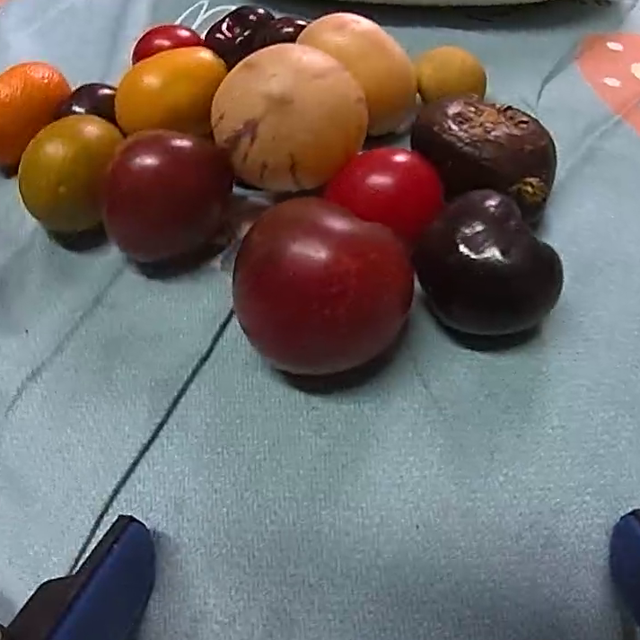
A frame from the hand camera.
Question: Is it false or true that the big red plum @ [321, 284] lies on the side of the dark plum @ [486, 262] opposite the left?
Answer: false

Question: If the gripper is at the image centre, which way, left or right, must it move in the image to reach the dark plum @ [486, 262]?
Answer: right

